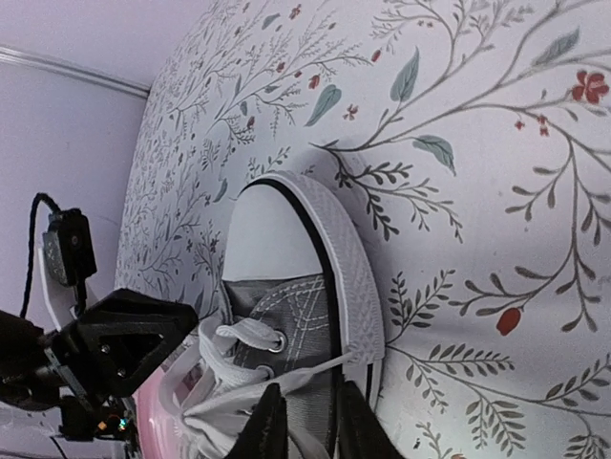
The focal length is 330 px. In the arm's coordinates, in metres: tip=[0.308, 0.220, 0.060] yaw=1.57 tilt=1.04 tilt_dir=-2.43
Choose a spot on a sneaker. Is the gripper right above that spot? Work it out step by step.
Sneaker: at (304, 332)
Where the gripper would land: (402, 369)
Gap right in the picture ≈ -0.019 m
Gap up in the picture ≈ 0.019 m
Picture right, in the arm's axes = (cos(yaw), sin(yaw)) = (cos(1.57), sin(1.57)) = (0.001, 1.000)
Picture up, in the arm's axes = (-sin(yaw), cos(yaw)) = (-1.000, 0.001)
Move = gap right · picture right + gap up · picture up = -0.019 · (0.001, 1.000) + 0.019 · (-1.000, 0.001) = (-0.019, -0.019) m
Target = tip + move = (0.308, 0.220) + (-0.019, -0.019) = (0.289, 0.201) m
Distance to move = √((-0.019)² + (-0.019)²) = 0.027 m
Lined up (within 0.02 m)? 0.027 ≥ 0.02, so no
